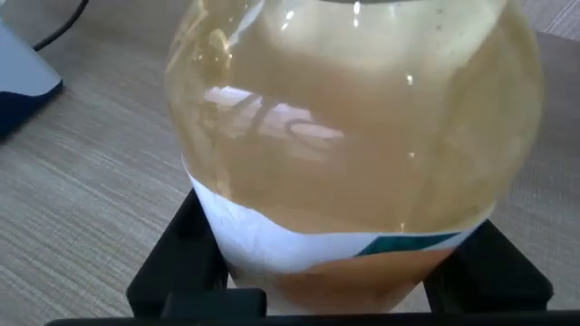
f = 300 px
The distance between the lens and the point at (86, 141) is 9.5 inches.
The point at (53, 186) lies at a distance from the point at (86, 141) of about 1.6 inches.
The distance between the camera and the point at (17, 193) comes out to 8.5 inches.
The photo places the point at (53, 186) at a depth of 8.7 inches.
